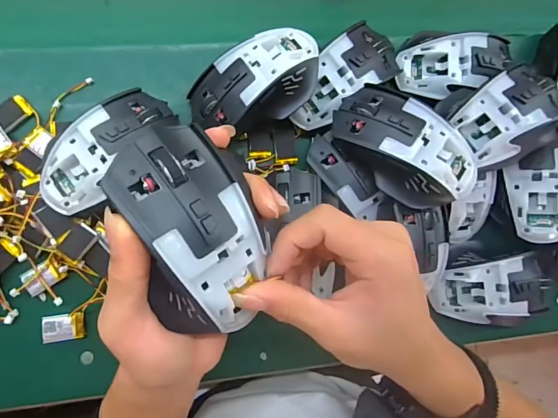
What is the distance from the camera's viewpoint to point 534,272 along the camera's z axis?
1.249ft

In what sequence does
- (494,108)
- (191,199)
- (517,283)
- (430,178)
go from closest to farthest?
(191,199) → (430,178) → (494,108) → (517,283)

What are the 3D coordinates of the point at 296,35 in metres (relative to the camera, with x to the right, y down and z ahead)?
(0.013, -0.145, 0.324)

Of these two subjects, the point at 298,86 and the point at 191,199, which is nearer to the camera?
the point at 191,199

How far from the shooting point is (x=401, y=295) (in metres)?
0.21

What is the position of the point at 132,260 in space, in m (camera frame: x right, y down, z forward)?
(-0.068, 0.023, 0.181)

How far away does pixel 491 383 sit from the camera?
11.91 inches

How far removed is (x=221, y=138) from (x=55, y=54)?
0.737 feet

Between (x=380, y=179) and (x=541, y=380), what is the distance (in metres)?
1.37

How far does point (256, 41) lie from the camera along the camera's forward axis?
311mm

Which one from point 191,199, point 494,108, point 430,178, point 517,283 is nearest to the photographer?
point 191,199

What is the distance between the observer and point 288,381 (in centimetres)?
41.4

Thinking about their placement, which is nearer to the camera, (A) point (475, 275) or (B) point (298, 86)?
(B) point (298, 86)

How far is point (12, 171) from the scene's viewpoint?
1.032ft

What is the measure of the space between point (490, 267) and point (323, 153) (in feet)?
0.59

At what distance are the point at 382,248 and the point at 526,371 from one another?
1.42 meters

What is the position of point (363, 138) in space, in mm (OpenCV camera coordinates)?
(63, -55, 306)

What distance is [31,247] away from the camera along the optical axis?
1.021 feet

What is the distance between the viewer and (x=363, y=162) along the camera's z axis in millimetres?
327

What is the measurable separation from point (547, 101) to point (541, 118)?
0.02m

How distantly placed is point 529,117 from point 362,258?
0.22 m

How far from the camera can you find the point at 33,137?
0.31 m

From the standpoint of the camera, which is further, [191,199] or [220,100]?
[220,100]
